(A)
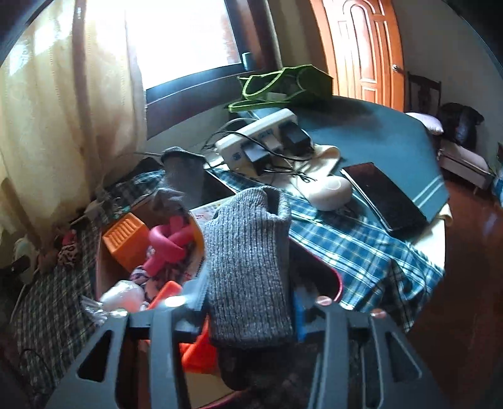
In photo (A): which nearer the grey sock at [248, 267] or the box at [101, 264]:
The grey sock
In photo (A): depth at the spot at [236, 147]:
378 millimeters
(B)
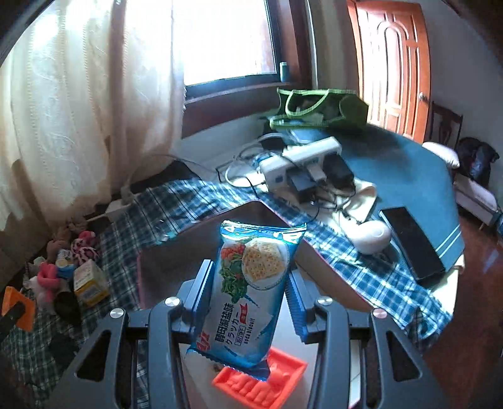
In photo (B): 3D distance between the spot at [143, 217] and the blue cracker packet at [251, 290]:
329 millimeters
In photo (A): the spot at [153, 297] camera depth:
150 millimeters
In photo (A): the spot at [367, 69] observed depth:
1154 millimeters
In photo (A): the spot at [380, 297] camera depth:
135 millimeters
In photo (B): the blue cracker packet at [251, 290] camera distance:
90 millimeters
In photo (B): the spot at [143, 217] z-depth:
344 millimeters
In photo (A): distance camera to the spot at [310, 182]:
307 millimeters
